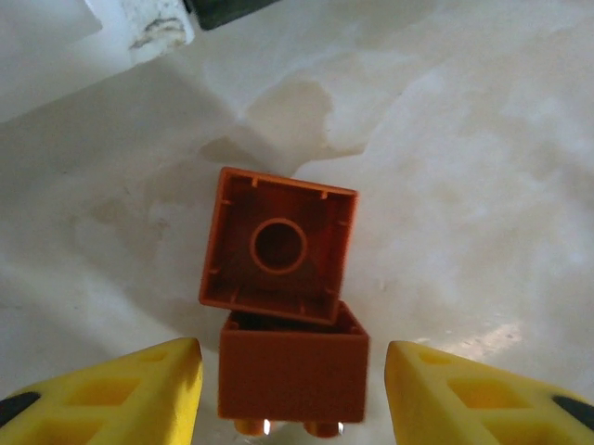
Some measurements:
Looking at the surface at (338,370) and the surface at (431,16), the camera sits closer to the surface at (338,370).
The camera is separated from the orange brick seen at (292,356) by 0.076 m.
Subtracting the depth of the surface at (301,325) from that of the surface at (368,277) gives 0.022 m.
